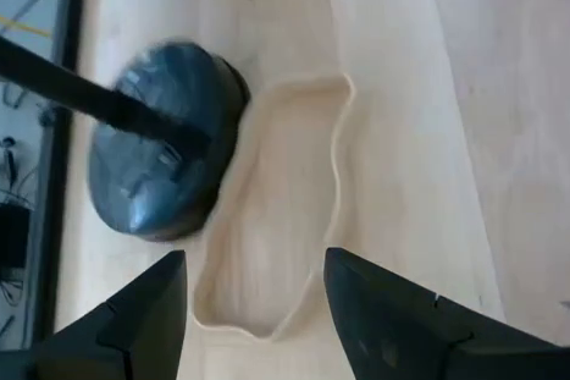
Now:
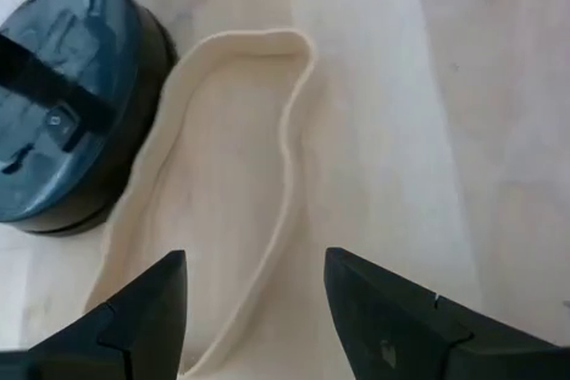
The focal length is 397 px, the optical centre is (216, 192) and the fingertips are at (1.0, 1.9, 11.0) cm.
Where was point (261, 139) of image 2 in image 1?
[318, 160]
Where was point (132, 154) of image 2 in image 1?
[220, 178]
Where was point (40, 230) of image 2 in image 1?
[156, 238]
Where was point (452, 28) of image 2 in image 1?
[472, 57]
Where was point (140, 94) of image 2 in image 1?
[224, 131]
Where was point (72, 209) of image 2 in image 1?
[177, 222]
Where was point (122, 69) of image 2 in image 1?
[209, 112]
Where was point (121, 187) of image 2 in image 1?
[212, 203]
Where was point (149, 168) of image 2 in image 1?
[233, 187]
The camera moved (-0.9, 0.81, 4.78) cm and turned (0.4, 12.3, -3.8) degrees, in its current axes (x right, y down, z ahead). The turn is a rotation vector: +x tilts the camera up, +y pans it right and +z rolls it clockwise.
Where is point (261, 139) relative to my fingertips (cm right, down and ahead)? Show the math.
In image 1: (318, 160)
Lens distortion: small
With the camera's turn undone = (318, 160) rotated by (-0.4, -12.3, 3.8) degrees = (232, 168)
Parallax in x = 232 - 261 = -29 px
Pixels from centre = 232 - 216 = 16 px
Depth = (focal length · move right - pixels from centre · move ahead) / parallax = (397 · (-0.9) - 16 · 4.78) / (-29) = (-357.3 - 76.48) / (-29) = -433.78 / (-29) = 15.0 cm
Right of the camera = (x - centre x) · depth / focal length = (261 - 216) · 15.0 / 397 = 1.7 cm
Down from the camera = (y - centre y) · depth / focal length = (139 - 192) · 15.0 / 397 = -2.0 cm
From the fingertips = (right, down, depth) - fingertips = (1.7, -2.0, 15.0) - (1.0, 1.9, 11.0) = (0.7, -3.9, 4.0) cm
Would closing now pinch that exact spot? no
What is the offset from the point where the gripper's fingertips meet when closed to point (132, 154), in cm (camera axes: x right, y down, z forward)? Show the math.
In image 1: (220, 178)
Lens distortion: small
With the camera's turn undone = (220, 178) rotated by (-0.4, -12.3, 3.8) degrees = (135, 178)
Parallax in y = 178 - 154 = 24 px
Pixels from centre = 178 - 192 = -14 px
Depth = (focal length · move down - pixels from centre · move ahead) / parallax = (397 · 0.81 - (-14) · 4.78) / 24 = (321.57 - (-66.92)) / 24 = 388.49 / 24 = 16.2 cm
Right of the camera = (x - centre x) · depth / focal length = (132 - 216) · 16.2 / 397 = -3.4 cm
Down from the camera = (y - centre y) · depth / focal length = (154 - 192) · 16.2 / 397 = -1.6 cm
From the fingertips = (right, down, depth) - fingertips = (-3.4, -1.6, 16.2) - (1.0, 1.9, 11.0) = (-4.4, -3.5, 5.2) cm
Would closing now pinch that exact spot? no
